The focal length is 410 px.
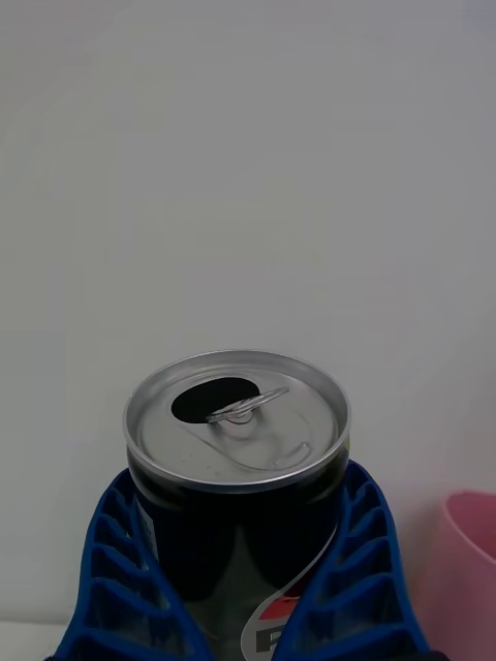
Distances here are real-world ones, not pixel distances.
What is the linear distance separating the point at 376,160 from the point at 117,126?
0.239 metres

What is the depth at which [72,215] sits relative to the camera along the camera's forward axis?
36.1cm

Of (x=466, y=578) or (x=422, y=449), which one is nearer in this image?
(x=466, y=578)

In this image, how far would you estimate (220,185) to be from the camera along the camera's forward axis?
0.371 m

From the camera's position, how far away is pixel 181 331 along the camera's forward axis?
15.25 inches

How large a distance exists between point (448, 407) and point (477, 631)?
198 mm

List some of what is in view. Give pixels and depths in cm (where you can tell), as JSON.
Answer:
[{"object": "glossy dark aluminum can", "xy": [238, 485]}, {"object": "pink bin", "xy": [464, 579], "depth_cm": 34.7}]

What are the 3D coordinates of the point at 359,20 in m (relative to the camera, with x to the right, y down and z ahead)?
(0.101, -0.280, 0.359)

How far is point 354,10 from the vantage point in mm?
358

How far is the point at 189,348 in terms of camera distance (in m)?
0.391

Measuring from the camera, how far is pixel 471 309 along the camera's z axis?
42.1cm

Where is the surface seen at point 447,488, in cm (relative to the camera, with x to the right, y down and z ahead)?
(22.8, 17.6, 45.6)

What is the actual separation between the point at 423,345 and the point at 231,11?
359mm

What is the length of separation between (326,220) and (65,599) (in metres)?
0.469

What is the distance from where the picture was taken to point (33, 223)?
1.179ft

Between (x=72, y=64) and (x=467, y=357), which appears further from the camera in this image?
(x=467, y=357)

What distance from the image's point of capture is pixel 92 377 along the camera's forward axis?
38.4 centimetres
